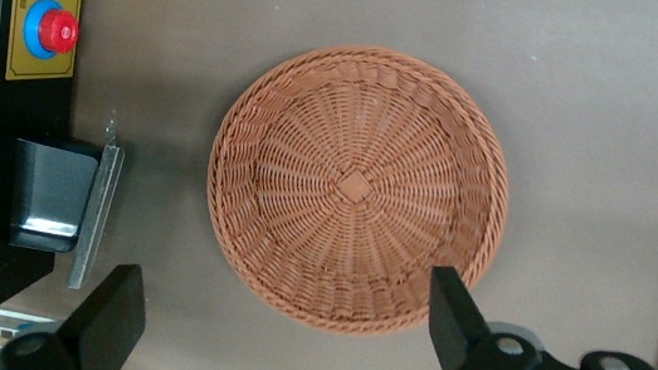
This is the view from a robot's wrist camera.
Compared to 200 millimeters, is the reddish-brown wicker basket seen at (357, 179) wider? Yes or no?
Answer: Yes
